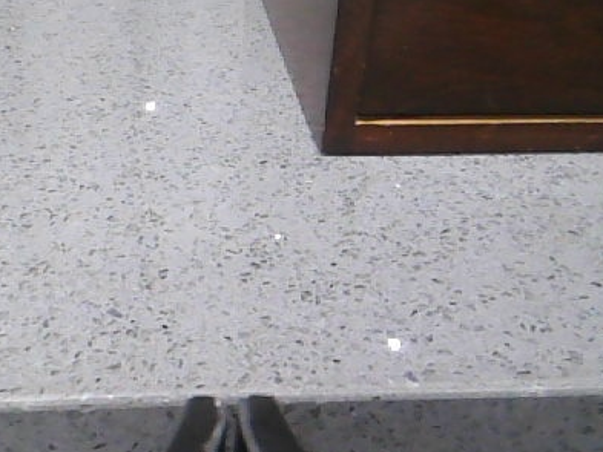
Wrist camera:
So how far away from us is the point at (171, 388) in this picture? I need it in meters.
The camera is 0.187 m from the point at (171, 388).

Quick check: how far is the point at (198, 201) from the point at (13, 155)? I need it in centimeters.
Roughly 7.5 cm.

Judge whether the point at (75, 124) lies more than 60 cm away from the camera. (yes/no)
no

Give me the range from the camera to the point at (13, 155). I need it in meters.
Around 0.270 m.

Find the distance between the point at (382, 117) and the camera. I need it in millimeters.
Roughly 285 mm.

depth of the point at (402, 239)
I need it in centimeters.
Approximately 24.5 cm.

